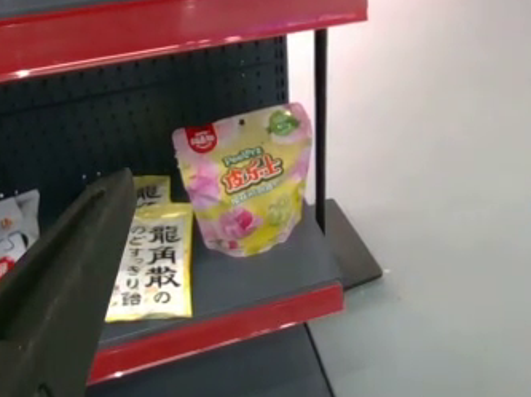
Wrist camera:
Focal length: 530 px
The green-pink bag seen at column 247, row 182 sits 26.6 inches from the camera.
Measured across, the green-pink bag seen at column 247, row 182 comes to 6.5 inches.
